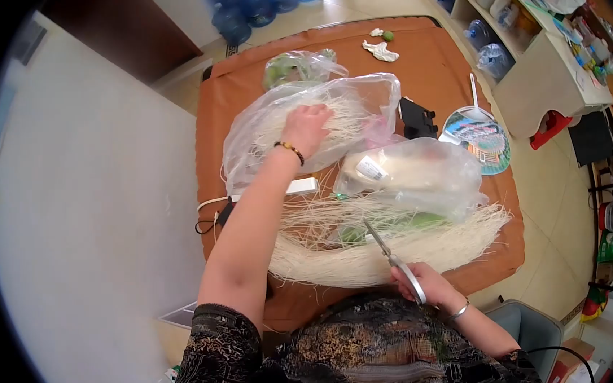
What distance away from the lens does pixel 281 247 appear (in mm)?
511

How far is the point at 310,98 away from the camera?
436 mm

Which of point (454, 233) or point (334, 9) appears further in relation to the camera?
point (334, 9)

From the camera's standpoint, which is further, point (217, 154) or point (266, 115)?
point (217, 154)

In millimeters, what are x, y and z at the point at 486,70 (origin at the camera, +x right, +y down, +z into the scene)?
(1256, -871, 1015)

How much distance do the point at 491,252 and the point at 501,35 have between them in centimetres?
139.1

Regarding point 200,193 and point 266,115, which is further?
point 200,193

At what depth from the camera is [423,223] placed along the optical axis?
439mm

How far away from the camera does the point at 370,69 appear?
0.596m

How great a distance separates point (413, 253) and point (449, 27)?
201.6cm

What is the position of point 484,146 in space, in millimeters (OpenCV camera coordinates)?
(492, -127, 466)

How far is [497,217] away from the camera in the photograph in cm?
39.0

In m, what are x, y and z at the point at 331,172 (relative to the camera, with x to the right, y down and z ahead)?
(0.062, -0.049, 0.559)

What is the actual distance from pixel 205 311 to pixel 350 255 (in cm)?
31.6

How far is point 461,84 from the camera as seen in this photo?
0.500 m

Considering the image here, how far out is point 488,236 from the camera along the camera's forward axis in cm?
39.4

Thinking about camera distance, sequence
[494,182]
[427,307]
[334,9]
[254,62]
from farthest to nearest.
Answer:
1. [334,9]
2. [254,62]
3. [494,182]
4. [427,307]

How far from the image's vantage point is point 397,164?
443 millimetres

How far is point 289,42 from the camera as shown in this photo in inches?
25.51

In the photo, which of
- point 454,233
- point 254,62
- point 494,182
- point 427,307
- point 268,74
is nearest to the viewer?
point 427,307

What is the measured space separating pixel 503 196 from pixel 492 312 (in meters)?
0.970

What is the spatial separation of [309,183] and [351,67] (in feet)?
1.314

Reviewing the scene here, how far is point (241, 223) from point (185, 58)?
8.633 feet
